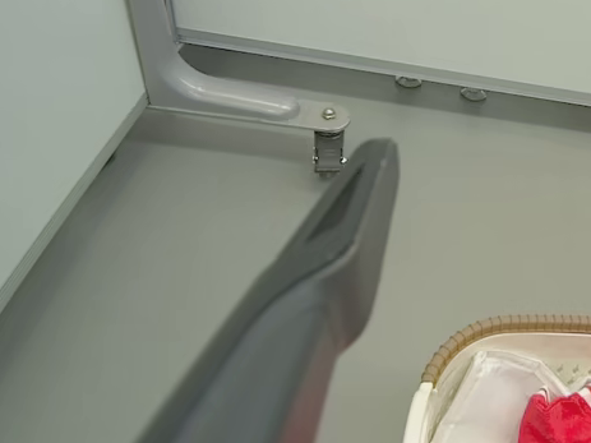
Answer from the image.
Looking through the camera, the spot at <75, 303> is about 0.66 m away.
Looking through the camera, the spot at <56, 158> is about 0.60 m away.
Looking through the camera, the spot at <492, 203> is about 0.72 m away.
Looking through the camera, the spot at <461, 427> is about 0.46 m away.
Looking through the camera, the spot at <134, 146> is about 0.80 m away.
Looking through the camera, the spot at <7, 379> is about 0.62 m away.
